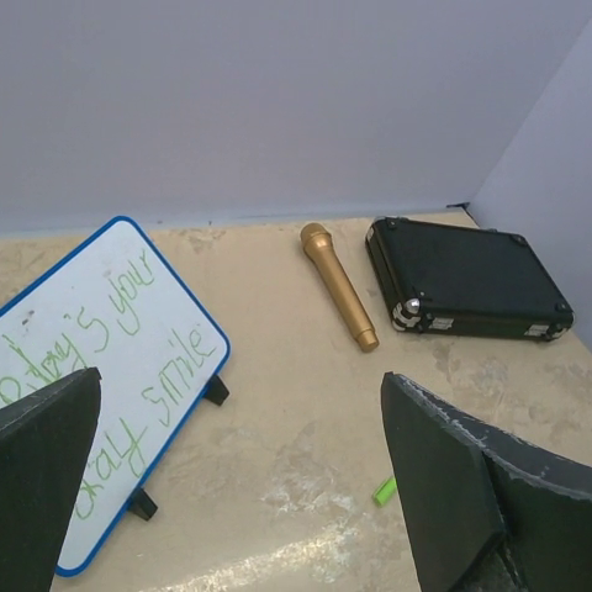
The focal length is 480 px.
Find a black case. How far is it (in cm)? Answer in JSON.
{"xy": [454, 280], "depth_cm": 73.0}
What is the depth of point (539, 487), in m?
0.07
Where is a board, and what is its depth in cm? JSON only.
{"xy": [112, 308], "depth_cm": 48.9}
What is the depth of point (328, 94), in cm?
71.1
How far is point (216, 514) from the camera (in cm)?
48.8
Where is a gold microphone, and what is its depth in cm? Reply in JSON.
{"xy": [317, 241], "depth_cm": 75.8}
